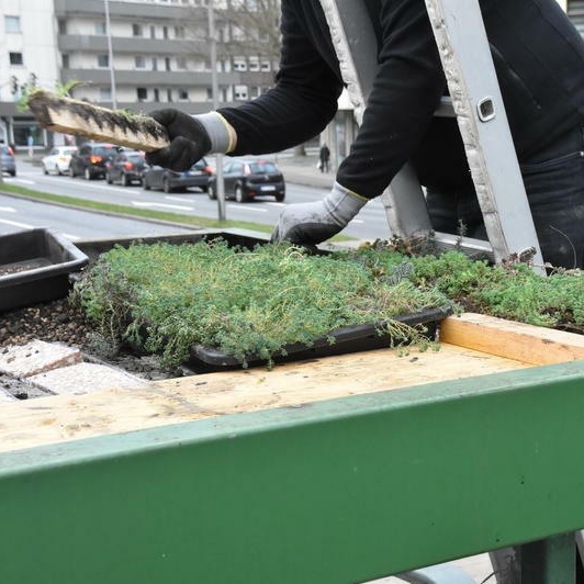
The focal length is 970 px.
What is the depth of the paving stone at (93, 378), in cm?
197.4
